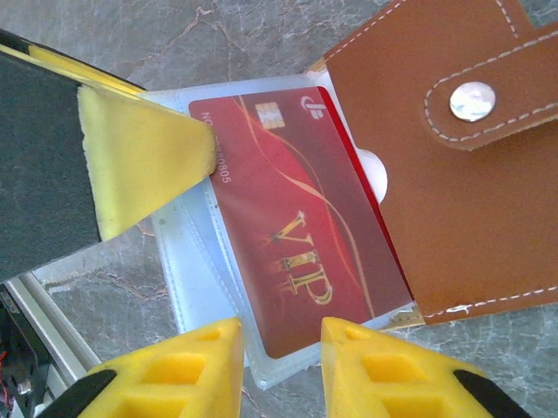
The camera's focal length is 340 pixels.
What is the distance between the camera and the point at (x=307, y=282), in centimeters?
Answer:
10.2 cm.
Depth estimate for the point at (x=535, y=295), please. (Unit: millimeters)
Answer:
91 mm.
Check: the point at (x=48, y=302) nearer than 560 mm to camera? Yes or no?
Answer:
Yes.
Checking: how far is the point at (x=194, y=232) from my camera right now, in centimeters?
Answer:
10.1 cm.
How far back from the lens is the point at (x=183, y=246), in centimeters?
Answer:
10.1 cm.
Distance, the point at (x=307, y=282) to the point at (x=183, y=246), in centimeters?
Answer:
3.8 cm.
